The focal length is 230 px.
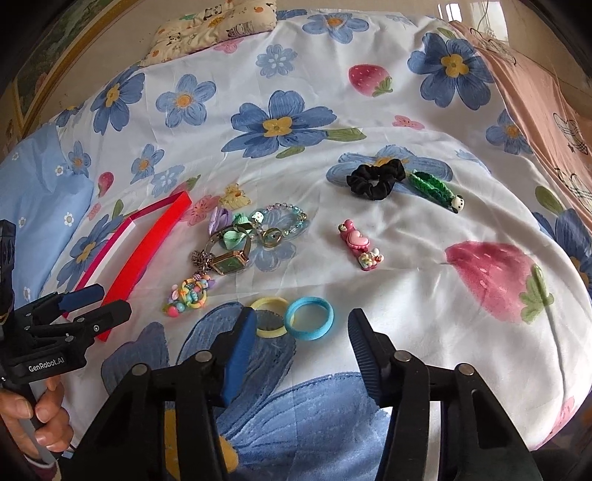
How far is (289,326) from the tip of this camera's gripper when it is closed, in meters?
0.024

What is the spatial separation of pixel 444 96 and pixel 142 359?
75.3 cm

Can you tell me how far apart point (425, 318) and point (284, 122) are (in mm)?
529

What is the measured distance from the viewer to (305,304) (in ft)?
0.567

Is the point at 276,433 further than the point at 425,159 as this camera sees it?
No

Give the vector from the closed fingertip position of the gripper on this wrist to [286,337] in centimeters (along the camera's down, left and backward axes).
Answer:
(2.4, 1.1, -2.6)

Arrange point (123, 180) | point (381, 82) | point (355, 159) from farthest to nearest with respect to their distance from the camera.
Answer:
point (123, 180) > point (381, 82) > point (355, 159)

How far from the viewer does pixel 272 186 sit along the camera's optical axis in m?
0.317

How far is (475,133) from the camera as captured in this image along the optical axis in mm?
364

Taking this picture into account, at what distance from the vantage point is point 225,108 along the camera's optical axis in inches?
19.75

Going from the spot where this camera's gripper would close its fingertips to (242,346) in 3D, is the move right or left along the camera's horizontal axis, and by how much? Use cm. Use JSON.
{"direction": "left", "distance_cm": 2.6}

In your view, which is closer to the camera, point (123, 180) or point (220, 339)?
point (220, 339)

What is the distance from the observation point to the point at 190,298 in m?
0.200

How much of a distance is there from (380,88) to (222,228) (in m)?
0.537

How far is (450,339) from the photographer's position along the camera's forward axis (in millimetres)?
125

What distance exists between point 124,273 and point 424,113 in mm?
695

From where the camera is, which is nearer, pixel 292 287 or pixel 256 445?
pixel 256 445

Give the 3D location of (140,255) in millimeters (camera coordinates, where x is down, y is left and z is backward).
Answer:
(2, 223, -261)

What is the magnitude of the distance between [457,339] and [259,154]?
18.01 inches

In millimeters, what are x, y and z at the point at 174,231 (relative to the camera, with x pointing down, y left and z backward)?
(-36, 203, -328)

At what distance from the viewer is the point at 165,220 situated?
315 millimetres

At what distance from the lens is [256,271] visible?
222 mm

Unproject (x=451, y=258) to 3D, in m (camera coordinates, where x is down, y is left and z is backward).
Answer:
(0.005, -0.133, -0.169)

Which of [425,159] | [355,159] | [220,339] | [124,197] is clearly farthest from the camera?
[124,197]

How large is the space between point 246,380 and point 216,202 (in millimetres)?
290

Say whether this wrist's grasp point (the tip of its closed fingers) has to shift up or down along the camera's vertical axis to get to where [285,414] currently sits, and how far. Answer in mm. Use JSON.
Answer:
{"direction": "down", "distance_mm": 62}

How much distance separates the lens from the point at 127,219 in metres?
0.416
